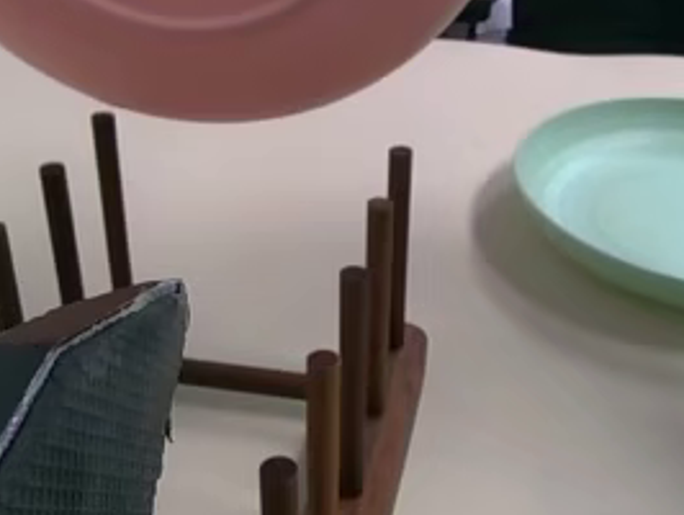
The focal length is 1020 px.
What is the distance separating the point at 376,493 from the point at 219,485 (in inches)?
1.94

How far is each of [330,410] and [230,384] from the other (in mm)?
106

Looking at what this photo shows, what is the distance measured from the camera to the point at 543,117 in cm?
57.5

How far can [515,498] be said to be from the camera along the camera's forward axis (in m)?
0.319

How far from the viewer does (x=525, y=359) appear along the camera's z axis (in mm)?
381

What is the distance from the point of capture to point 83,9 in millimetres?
294

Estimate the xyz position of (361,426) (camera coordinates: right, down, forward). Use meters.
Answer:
(0.006, 0.048, 0.293)

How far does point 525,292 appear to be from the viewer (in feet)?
1.376

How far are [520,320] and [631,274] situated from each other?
0.168 feet

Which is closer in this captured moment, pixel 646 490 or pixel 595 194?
pixel 646 490

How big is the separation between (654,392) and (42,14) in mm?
241

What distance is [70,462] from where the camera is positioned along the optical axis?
0.078m

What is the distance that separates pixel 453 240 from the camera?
1.492 feet

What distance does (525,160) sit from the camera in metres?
0.492

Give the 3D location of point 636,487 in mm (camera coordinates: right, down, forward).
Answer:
(95, 74, 322)

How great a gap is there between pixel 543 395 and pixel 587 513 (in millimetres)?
58

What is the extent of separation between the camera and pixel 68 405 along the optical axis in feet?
0.258

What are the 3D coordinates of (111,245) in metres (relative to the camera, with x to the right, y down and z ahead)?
(-0.078, -0.004, 0.355)

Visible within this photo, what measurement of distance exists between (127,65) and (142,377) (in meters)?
0.224
